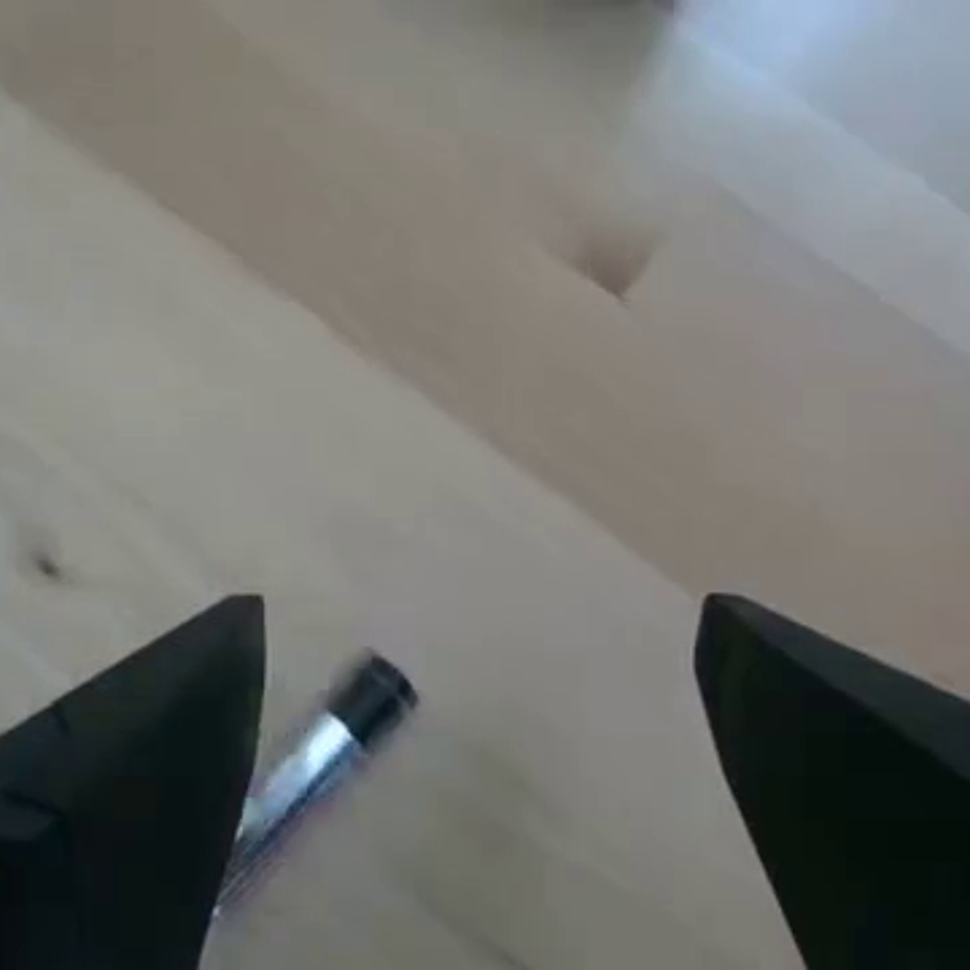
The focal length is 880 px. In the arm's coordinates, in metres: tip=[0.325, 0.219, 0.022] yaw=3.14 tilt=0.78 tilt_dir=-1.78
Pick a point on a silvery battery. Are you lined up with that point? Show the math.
Silvery battery: pixel (335, 728)
Going straight down, the gripper lands at: (429, 682)
Offset right in the image ≈ -0.016 m
Offset up in the image ≈ -0.008 m
Image right, in the arm's axes = (cos(yaw), sin(yaw)) = (cos(3.14), sin(3.14)) = (-1.000, 0.002)
Image up, in the arm's axes = (-sin(yaw), cos(yaw)) = (-0.002, -1.000)
Move = offset right × image right + offset up × image up = -0.016 × (-1.000, 0.002) + (-0.008) × (-0.002, -1.000) = (0.016, 0.008) m
Goal = tip + move = (0.325, 0.219) + (0.016, 0.008) = (0.341, 0.227) m
Distance to move = √(0.016² + 0.008²) = 0.018 m
Lined up (within 0.02 m)? 0.018 < 0.02, so yes
